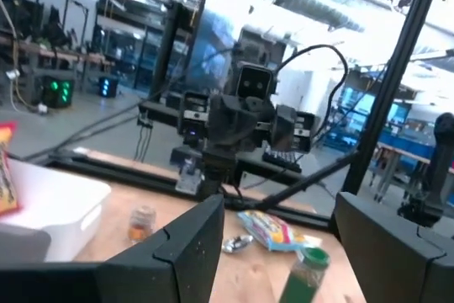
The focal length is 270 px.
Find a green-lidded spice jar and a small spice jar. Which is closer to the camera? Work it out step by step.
Green-lidded spice jar: at (307, 273), depth ≈ 37.0 cm
Small spice jar: at (143, 215), depth ≈ 44.8 cm
Compare the depths: 37.0 < 44.8
Answer: green-lidded spice jar
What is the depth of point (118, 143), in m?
3.467
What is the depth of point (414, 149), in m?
3.813
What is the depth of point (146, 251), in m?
0.062
